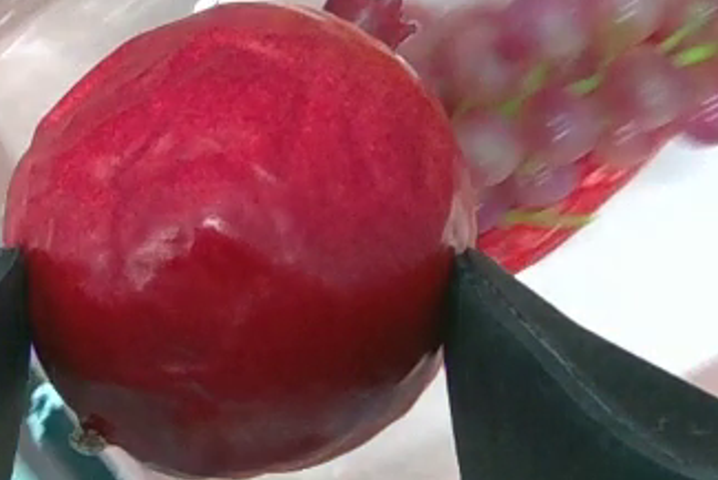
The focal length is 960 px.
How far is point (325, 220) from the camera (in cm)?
12.5
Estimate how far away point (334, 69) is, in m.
0.134
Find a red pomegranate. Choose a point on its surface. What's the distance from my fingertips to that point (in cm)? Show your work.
Where the fingertips would meet: at (239, 265), depth ≈ 14.9 cm
Red pomegranate: at (239, 222), depth ≈ 12.3 cm
Ahead = object depth − fingertip depth = 12.3 − 14.9 = -2.6 cm
Right of the fingertips ≈ 0.0 cm
Down from the fingertips ≈ -0.9 cm
Distance = √(ahead² + right² + down²) = √((-2.6)² + 0.0² + (-0.9)²) = 2.8 cm
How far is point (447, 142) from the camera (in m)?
0.142
